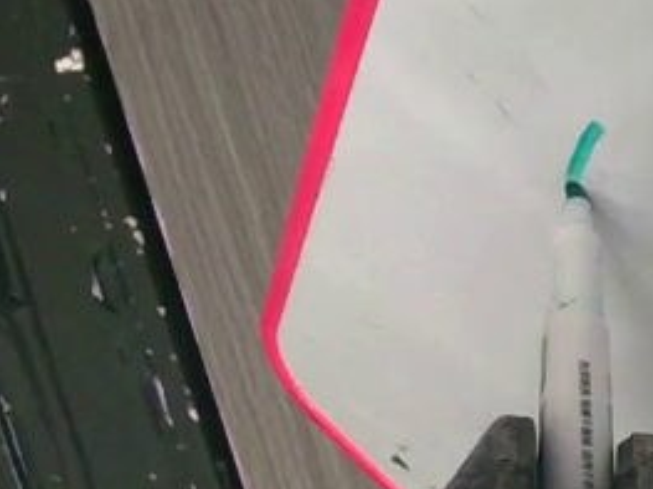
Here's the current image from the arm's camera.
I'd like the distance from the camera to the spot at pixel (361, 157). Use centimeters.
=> 22.4
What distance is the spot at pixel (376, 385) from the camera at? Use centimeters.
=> 27.5
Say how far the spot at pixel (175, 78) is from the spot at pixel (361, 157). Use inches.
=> 5.6
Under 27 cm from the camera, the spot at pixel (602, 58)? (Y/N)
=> Y
